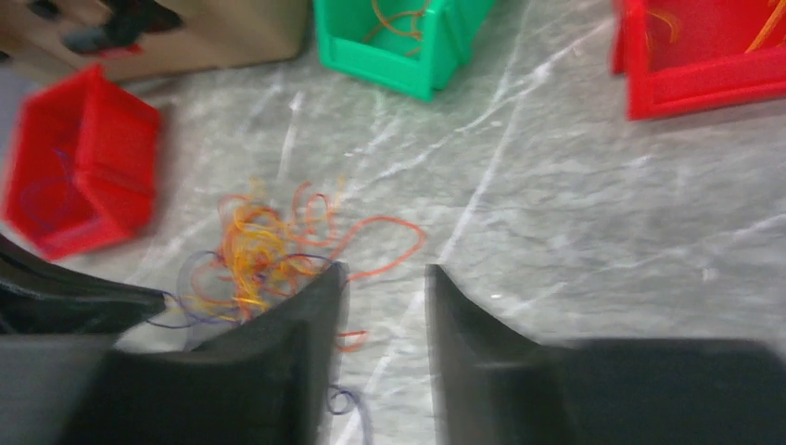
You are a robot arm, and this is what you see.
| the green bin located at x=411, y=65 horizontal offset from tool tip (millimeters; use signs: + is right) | +13 |
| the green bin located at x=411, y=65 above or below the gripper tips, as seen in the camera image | above |
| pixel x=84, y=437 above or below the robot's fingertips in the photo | below |
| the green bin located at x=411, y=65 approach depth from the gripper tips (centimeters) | 21 |
